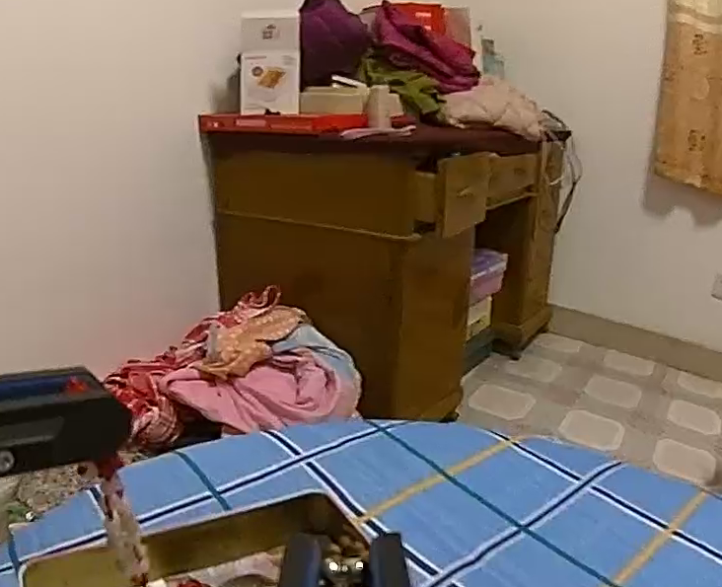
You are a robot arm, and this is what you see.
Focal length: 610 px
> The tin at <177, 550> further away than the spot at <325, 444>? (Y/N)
N
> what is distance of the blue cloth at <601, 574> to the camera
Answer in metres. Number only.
0.34
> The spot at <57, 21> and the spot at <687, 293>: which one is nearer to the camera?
spot at <57, 21>
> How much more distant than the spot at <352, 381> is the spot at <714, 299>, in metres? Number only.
0.61
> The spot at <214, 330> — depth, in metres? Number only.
1.29
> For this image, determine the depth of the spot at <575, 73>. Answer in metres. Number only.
2.03
